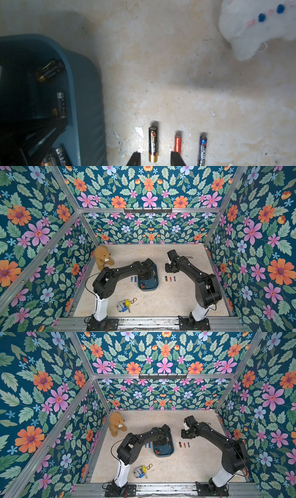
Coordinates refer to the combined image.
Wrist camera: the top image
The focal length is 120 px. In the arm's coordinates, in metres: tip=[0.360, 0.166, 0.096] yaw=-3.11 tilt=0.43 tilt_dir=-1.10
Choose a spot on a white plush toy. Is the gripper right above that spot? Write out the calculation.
White plush toy: pixel (260, 22)
Spot straight below the gripper: (163, 124)
Error right in the image: about 0.095 m
Error up in the image: about 0.114 m
Image right, in the arm's axes = (cos(yaw), sin(yaw)) = (cos(-3.11), sin(-3.11)) = (-1.000, -0.032)
Image up, in the arm's axes = (-sin(yaw), cos(yaw)) = (0.032, -1.000)
Move = error right * image right + error up * image up = 0.095 * (-1.000, -0.032) + 0.114 * (0.032, -1.000) = (-0.091, -0.117) m
Goal = tip + move = (0.360, 0.166) + (-0.091, -0.117) = (0.269, 0.049) m
Distance to move = sqrt((-0.091)^2 + (-0.117)^2) = 0.148 m
Lined up (within 0.02 m)? 0.148 >= 0.02, so no
